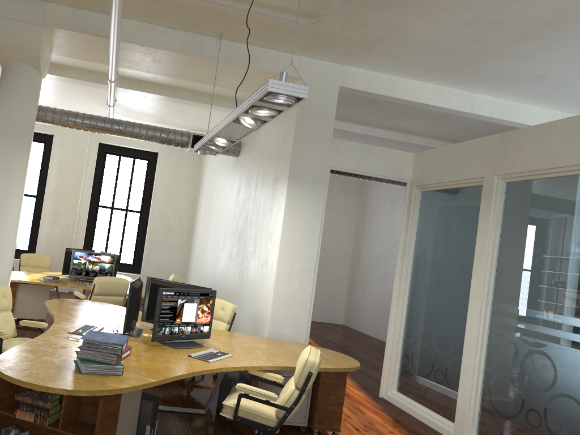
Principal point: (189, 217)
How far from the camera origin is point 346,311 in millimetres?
14061

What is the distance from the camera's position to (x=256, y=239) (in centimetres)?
767

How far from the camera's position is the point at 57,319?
17.4ft

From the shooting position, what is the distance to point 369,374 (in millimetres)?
8226

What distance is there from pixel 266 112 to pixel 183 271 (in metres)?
9.70

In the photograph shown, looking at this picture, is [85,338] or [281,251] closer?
[85,338]

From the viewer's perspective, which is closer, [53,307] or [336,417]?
[336,417]

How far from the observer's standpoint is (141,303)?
8601 millimetres

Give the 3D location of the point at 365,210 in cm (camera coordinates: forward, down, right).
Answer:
(1390, -20, 485)

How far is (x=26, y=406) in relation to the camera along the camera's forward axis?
11.4ft

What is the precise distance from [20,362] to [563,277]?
4.76m

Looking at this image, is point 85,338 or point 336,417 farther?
point 336,417

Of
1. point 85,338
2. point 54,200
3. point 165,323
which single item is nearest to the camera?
point 85,338

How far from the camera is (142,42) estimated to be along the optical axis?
641 centimetres

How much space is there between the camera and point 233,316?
264 inches

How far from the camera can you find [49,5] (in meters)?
6.22

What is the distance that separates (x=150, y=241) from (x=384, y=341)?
6.30m

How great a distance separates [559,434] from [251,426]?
9.17 ft

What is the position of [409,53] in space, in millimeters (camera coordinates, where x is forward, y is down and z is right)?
(6217, -2030, 2718)

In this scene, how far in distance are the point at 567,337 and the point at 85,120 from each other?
7485 millimetres

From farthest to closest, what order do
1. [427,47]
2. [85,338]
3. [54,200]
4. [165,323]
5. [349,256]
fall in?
[349,256] → [54,200] → [427,47] → [165,323] → [85,338]

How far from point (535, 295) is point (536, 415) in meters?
1.10

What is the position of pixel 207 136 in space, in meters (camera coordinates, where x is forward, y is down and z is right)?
(5.57, -0.90, 0.19)
